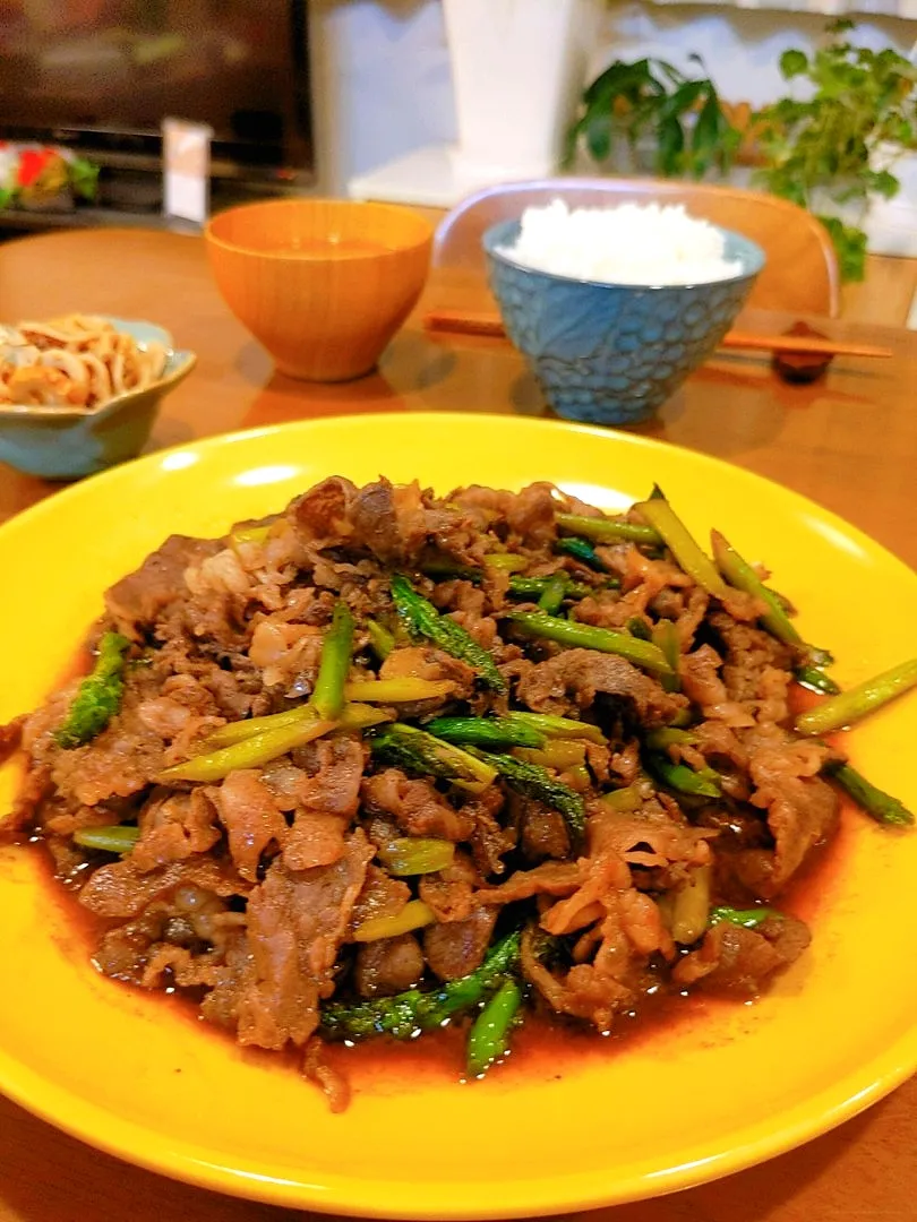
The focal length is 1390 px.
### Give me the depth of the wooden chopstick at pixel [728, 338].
~658 millimetres

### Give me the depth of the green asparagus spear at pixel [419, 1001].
~366 millimetres

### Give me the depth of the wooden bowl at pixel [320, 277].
~586 millimetres

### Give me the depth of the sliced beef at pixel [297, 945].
~362 millimetres

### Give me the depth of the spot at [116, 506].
~501 millimetres

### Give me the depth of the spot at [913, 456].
~591 millimetres

